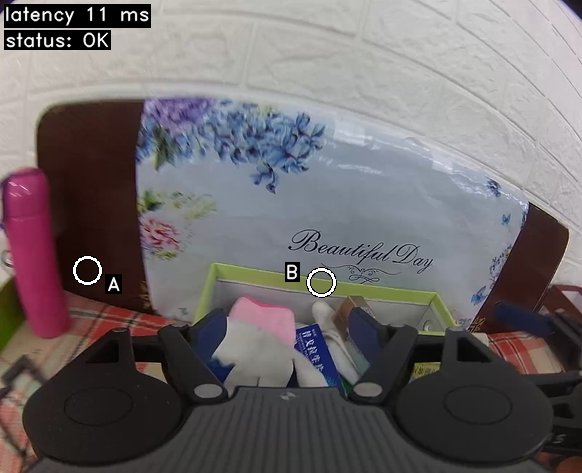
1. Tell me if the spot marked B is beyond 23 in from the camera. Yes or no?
no
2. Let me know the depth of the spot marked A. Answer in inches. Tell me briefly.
Roughly 10.9 in from the viewpoint.
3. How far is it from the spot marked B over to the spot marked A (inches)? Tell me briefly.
roughly 11.6 in
